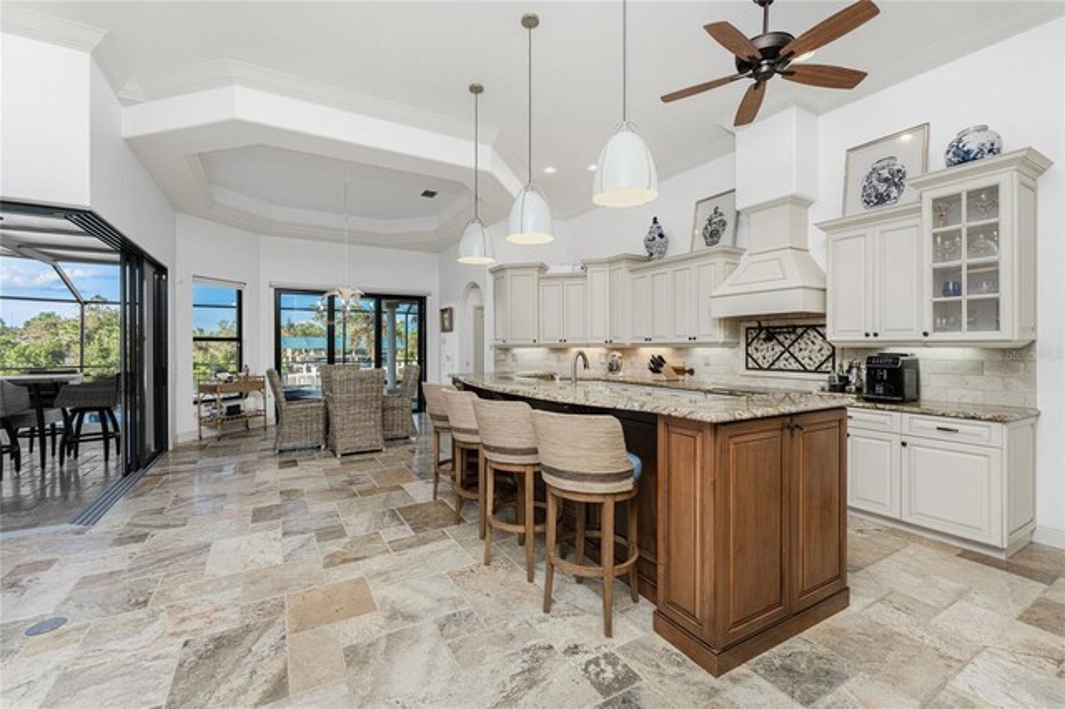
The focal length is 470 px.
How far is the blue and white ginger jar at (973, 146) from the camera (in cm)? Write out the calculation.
Opposite edges: (944, 154), (1002, 139)
Real size ≈ 40.8 cm
Apparent size = √((1002 - 944)² + (154 - 139)²) = 60 px
Distance from the camera = focal length × real size / apparent size = 470 × 40.8 / 60 = 319.6 cm
